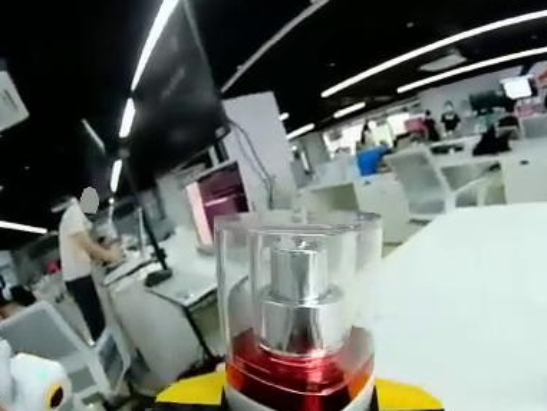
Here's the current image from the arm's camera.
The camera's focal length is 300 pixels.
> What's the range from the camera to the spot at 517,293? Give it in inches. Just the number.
15.1
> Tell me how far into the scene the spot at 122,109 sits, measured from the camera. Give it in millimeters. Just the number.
3390
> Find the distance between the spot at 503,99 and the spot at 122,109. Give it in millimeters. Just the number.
5566
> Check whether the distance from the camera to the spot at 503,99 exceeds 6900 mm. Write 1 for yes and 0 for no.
0
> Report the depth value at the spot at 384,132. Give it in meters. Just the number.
5.157
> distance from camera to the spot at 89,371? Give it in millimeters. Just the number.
1016
